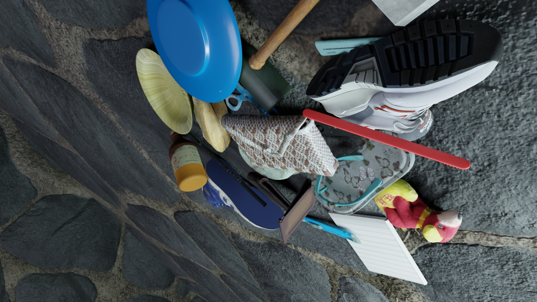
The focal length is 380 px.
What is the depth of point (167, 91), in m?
0.763
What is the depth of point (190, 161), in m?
0.884
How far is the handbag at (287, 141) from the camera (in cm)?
63.1
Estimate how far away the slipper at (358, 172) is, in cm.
63.7
